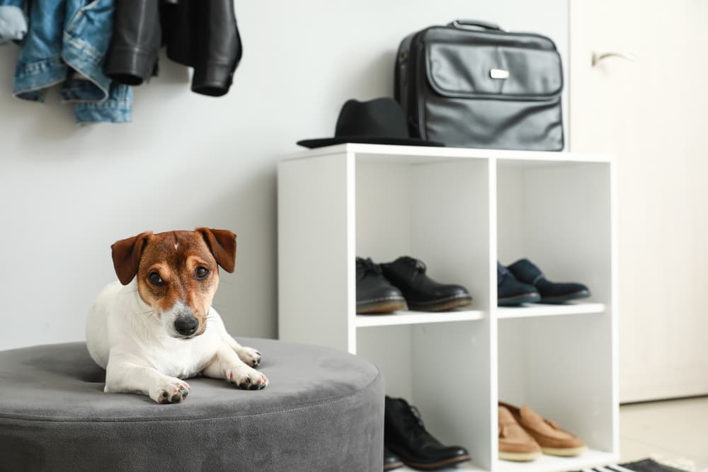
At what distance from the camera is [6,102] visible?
1733mm

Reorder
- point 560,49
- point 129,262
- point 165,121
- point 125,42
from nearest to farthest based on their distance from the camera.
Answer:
point 129,262 → point 125,42 → point 165,121 → point 560,49

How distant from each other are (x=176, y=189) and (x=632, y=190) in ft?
5.08

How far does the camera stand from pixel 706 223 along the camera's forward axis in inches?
105

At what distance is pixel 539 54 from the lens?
2.08 meters

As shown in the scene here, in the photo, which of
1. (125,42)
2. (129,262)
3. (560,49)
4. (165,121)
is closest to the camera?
(129,262)

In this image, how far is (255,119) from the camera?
1.99 meters

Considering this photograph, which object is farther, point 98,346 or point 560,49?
point 560,49

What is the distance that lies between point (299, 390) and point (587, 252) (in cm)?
124

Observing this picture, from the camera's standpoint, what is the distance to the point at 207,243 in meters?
1.12

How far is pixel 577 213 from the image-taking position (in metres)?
2.08

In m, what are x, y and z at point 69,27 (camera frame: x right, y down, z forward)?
(-0.62, -0.46, 1.60)

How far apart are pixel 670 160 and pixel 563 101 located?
0.51 metres

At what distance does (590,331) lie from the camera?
2.02 metres

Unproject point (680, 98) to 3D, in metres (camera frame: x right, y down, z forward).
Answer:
(1.16, -0.49, 2.59)

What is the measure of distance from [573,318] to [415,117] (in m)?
0.73

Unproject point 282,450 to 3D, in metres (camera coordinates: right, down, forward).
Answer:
(-0.10, 0.29, 1.00)

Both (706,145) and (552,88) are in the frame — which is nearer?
(552,88)

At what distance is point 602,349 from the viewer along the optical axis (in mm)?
1979

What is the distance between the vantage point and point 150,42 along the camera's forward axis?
5.41 feet

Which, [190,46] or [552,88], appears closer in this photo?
[190,46]

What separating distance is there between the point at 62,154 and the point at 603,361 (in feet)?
4.91

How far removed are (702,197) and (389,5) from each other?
1.38m
